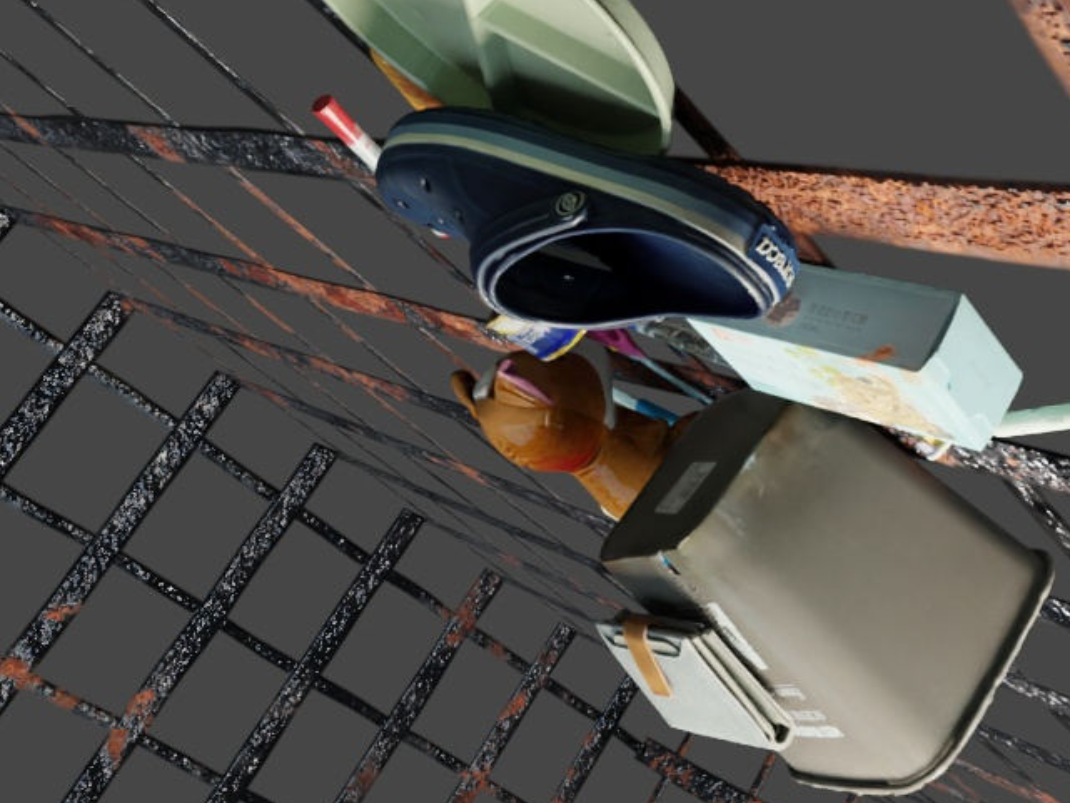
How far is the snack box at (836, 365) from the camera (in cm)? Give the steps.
Endpoints: (690, 321), (1010, 408)
Actual span ≈ 17.6 cm
Apparent span = √((1010 - 690)² + (408 - 321)²) = 332 px
Focal length ≈ 1530 px
Depth = focal length × actual span / apparent span = 1530 × 17.6 / 332 = 81.1 cm
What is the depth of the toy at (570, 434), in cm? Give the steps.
Endpoints: (456, 369), (650, 480)
Actual span ≈ 17.0 cm
Apparent span = √((650 - 456)² + (480 - 369)²) = 224 px
Depth = focal length × actual span / apparent span = 1530 × 17.0 / 224 = 116.1 cm
